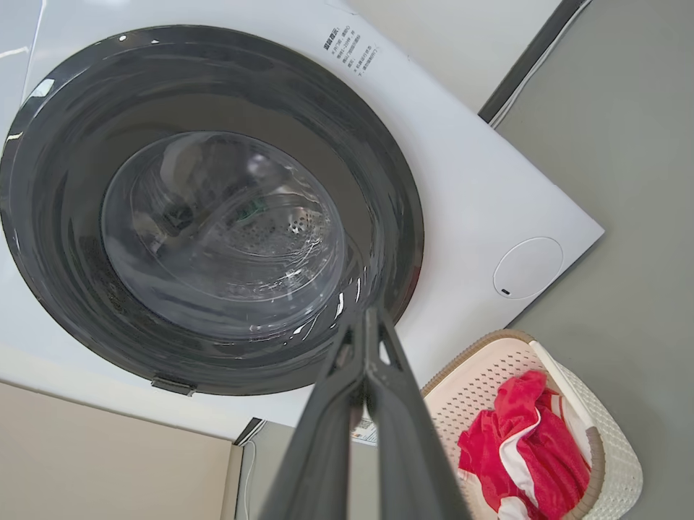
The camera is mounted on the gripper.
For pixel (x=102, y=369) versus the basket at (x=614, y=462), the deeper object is pixel (x=102, y=369).
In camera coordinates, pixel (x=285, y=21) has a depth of 373 mm.
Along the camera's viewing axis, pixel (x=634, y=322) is 443 mm out.
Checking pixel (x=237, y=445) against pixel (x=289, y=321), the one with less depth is pixel (x=289, y=321).
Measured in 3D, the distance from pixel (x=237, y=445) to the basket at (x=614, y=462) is 1648 mm.
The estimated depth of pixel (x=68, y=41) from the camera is 376 mm.
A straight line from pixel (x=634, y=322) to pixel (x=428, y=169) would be 340 mm long.
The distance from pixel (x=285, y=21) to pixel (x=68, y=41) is 222 mm.
